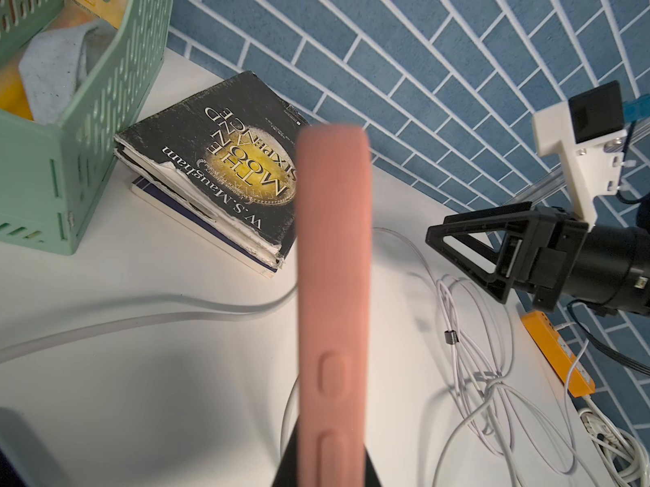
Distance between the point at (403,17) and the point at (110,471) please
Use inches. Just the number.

19.3

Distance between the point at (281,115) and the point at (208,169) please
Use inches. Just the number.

5.8

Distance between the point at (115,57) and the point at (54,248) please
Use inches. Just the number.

4.4

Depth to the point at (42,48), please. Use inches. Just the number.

7.4

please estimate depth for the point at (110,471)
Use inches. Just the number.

5.1

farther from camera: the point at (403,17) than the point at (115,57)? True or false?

True.

